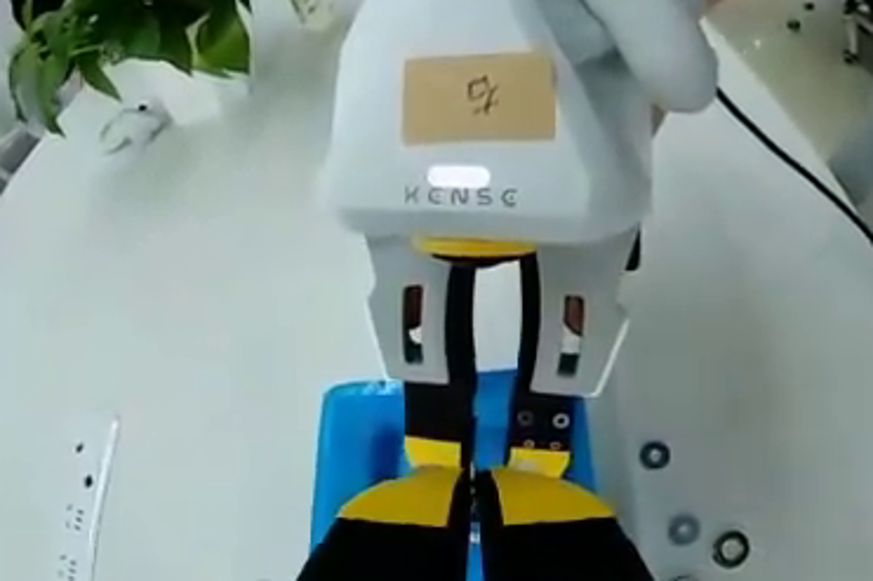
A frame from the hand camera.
Q1. Toward the blue container at (358,455): does the tan sticker go closer to the camera or farther from the camera?
a. farther b. closer
A1. a

Q2. vertically in the picture, does the blue container at (358,455) go down or up to reach the tan sticker?
a. up b. down
A2. a

